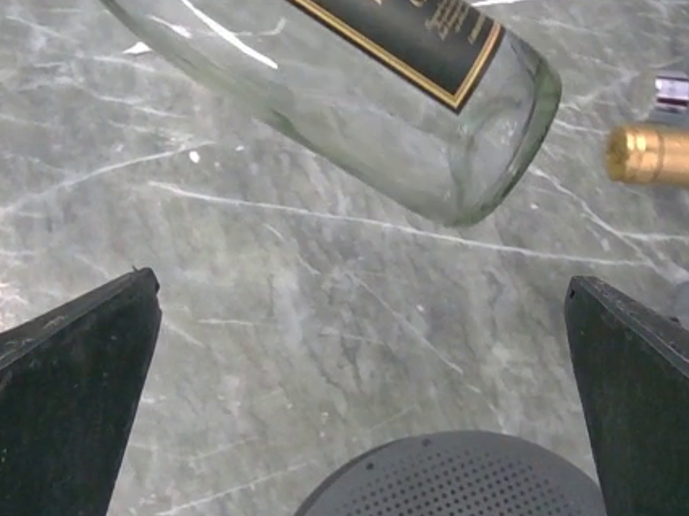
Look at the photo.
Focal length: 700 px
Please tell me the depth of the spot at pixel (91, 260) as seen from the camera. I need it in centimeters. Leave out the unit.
42.6
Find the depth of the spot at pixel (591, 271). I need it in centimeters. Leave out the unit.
45.7
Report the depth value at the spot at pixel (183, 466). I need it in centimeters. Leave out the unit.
39.9
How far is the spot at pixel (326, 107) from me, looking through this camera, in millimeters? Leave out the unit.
250
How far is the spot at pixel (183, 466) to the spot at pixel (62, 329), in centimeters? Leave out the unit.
30.8
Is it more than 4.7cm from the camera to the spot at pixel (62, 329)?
Yep
